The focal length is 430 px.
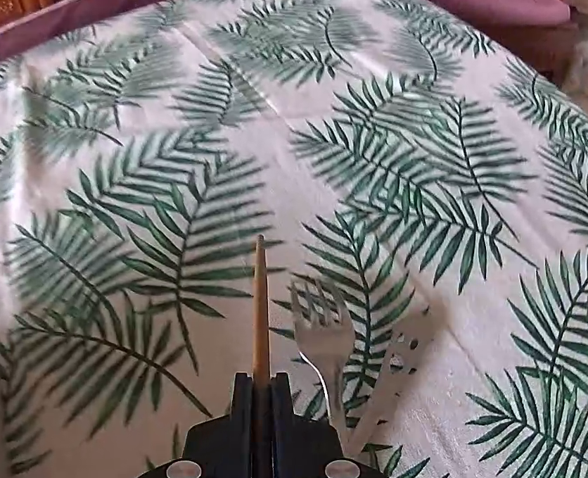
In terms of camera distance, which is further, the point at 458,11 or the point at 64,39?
the point at 458,11

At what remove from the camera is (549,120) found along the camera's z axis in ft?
1.097

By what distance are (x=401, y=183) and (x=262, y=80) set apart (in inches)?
6.11

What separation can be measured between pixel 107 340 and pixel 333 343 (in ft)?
0.381

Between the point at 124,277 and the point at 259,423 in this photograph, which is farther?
the point at 124,277

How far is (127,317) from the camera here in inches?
8.40

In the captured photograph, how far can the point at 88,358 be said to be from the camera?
0.198 m

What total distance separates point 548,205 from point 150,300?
26.8 centimetres

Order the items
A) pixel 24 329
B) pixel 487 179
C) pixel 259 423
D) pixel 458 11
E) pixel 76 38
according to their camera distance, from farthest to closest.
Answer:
pixel 458 11 → pixel 76 38 → pixel 487 179 → pixel 24 329 → pixel 259 423

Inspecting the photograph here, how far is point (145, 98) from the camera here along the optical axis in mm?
338

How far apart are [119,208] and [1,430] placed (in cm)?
15.3

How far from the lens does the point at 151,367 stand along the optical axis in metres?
0.197

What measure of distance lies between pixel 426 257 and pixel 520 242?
68mm

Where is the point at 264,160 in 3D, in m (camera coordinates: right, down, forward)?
(-0.019, -0.053, 0.286)

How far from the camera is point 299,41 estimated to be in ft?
1.301

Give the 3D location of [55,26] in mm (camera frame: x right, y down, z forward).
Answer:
(-491, -466, 737)

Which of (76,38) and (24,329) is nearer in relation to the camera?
(24,329)

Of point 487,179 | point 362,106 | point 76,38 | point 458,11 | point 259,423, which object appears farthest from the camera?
point 458,11

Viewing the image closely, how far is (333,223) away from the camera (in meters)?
0.253

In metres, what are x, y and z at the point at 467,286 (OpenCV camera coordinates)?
(0.097, 0.025, 0.227)

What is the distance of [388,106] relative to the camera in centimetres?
32.8

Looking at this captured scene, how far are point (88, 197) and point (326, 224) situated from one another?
15.8 cm

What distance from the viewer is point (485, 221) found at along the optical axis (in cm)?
25.7
